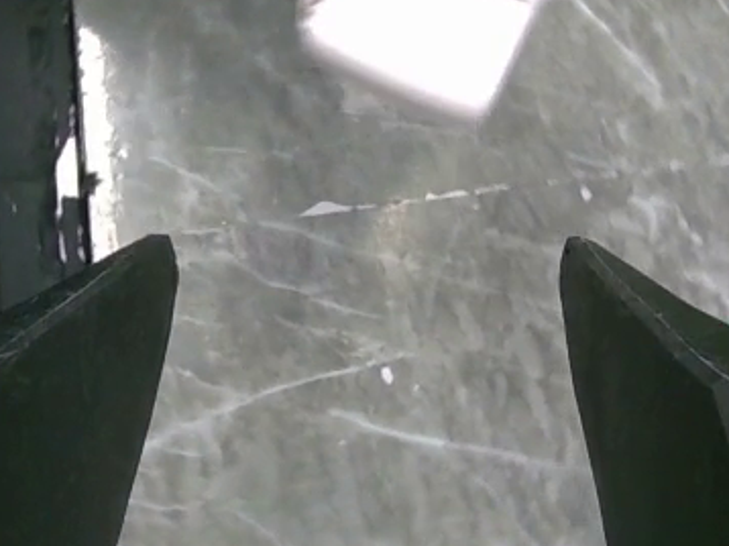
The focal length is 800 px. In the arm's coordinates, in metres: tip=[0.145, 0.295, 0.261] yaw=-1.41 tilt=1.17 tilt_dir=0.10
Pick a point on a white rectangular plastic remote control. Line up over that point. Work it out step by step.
White rectangular plastic remote control: pixel (420, 7)
Where the gripper would land: (310, 344)
Error right in the picture ≈ 0.017 m
Error up in the picture ≈ 0.069 m
Picture right, in the arm's axes = (cos(yaw), sin(yaw)) = (cos(-1.41), sin(-1.41)) = (0.160, -0.987)
Picture up, in the arm's axes = (-sin(yaw), cos(yaw)) = (0.987, 0.160)
Move = error right * picture right + error up * picture up = 0.017 * (0.160, -0.987) + 0.069 * (0.987, 0.160) = (0.071, -0.006) m
New position = tip + move = (0.145, 0.295) + (0.071, -0.006) = (0.216, 0.289) m
Distance to move = sqrt(0.071^2 + (-0.006)^2) = 0.071 m
Lined up before moving (within 0.02 m)? 0.071 >= 0.02, so no
